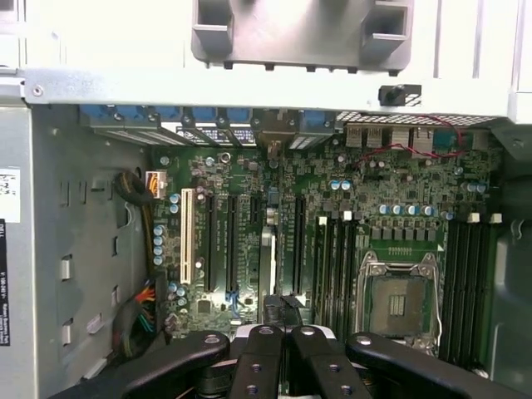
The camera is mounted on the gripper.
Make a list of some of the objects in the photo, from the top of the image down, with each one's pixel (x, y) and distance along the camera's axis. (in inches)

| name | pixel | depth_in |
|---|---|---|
| black memory slot | [233, 200] | 11.8 |
| black memory slot | [300, 203] | 11.7 |
| blue capacitor | [412, 210] | 11.7 |
| black memory slot | [320, 230] | 11.9 |
| green computer motherboard | [359, 237] | 12.0 |
| black memory slot | [351, 252] | 12.0 |
| black memory slot | [472, 267] | 12.0 |
| black memory slot | [327, 267] | 12.0 |
| black memory slot | [338, 269] | 12.0 |
| black memory slot | [209, 277] | 12.0 |
| black memory slot | [445, 352] | 12.1 |

